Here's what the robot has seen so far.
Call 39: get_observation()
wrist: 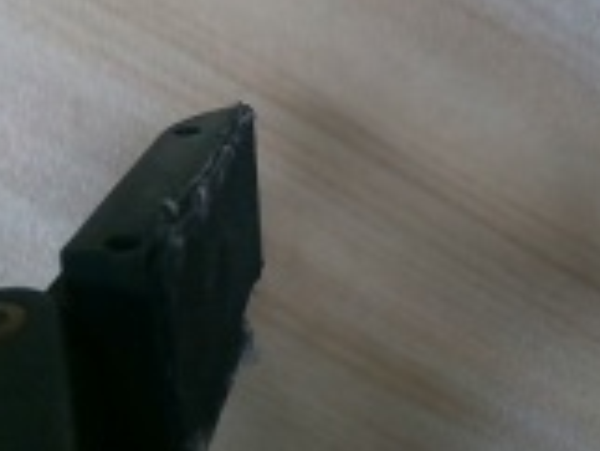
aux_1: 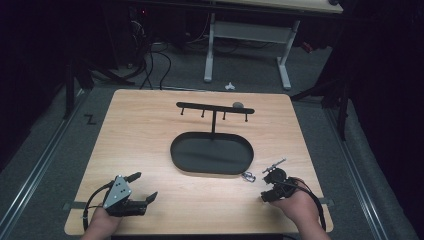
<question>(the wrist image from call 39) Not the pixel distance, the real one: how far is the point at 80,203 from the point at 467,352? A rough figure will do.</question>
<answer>2 inches</answer>
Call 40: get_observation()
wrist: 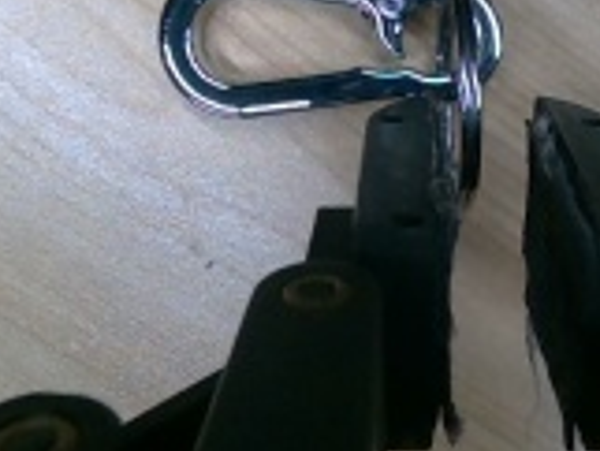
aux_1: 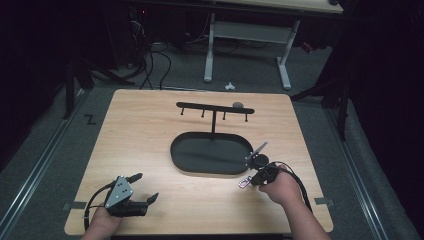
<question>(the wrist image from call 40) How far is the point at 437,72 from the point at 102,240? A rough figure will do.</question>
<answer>2 inches</answer>
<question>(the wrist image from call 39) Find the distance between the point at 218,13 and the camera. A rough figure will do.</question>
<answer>4 inches</answer>
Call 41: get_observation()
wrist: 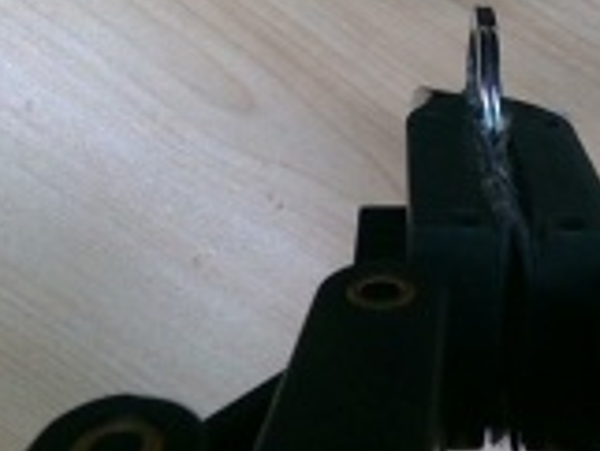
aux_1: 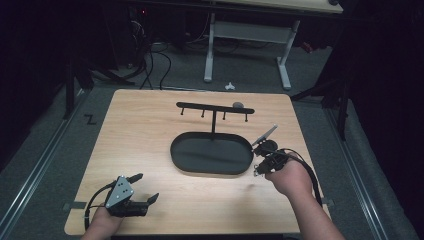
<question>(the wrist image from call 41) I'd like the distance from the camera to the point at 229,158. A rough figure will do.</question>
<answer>8 inches</answer>
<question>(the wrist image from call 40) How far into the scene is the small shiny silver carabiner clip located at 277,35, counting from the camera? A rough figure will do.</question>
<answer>5 inches</answer>
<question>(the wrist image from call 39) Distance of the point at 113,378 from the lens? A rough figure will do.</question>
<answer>3 inches</answer>
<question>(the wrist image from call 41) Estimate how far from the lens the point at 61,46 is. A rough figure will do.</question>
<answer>8 inches</answer>
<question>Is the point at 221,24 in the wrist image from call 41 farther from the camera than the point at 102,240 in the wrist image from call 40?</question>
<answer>yep</answer>
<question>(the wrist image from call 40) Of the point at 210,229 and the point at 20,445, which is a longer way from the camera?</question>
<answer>the point at 210,229</answer>
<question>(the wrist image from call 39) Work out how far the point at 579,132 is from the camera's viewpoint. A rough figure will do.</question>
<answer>4 inches</answer>
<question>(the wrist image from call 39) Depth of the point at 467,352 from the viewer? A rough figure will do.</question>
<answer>5 inches</answer>
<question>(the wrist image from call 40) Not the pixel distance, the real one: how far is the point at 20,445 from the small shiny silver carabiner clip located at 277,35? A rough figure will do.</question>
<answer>3 inches</answer>
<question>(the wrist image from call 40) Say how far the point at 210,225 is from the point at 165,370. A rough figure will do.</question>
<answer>1 inch</answer>
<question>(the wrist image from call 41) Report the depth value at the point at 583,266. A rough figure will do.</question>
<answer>3 inches</answer>
